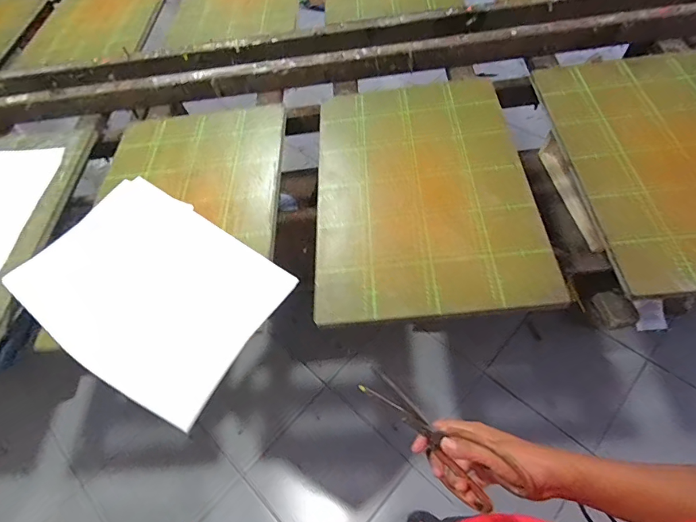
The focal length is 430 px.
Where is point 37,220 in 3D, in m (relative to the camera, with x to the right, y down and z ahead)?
(-0.638, -0.084, 0.896)

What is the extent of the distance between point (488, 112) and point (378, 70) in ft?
0.99

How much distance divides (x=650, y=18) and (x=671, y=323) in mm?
1014

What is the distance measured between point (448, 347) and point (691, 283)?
0.95 meters

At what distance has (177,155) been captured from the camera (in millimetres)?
957

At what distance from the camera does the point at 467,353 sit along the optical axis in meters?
1.51

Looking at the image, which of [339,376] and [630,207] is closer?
[630,207]

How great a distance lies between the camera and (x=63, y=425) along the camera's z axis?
5.159ft

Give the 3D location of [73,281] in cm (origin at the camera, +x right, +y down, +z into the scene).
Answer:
(-51.1, 3.7, 81.1)

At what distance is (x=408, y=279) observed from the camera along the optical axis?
0.71 m

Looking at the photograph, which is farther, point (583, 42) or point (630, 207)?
point (583, 42)

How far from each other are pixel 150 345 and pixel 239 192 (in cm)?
33.4

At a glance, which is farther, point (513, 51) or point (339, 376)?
point (339, 376)

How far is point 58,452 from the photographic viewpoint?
5.056 ft

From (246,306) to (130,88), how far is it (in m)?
0.70

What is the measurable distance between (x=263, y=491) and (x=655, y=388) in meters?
1.34

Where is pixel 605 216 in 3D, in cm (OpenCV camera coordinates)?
(48.0, -8.2, 78.4)

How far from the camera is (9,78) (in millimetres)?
1180

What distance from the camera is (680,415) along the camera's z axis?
1.35 metres

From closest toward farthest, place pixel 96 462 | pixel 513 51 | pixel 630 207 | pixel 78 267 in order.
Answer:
pixel 630 207
pixel 78 267
pixel 513 51
pixel 96 462

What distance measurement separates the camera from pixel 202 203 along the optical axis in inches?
34.30

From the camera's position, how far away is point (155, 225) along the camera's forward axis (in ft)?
2.84

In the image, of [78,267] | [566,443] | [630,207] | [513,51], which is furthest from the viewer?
[566,443]
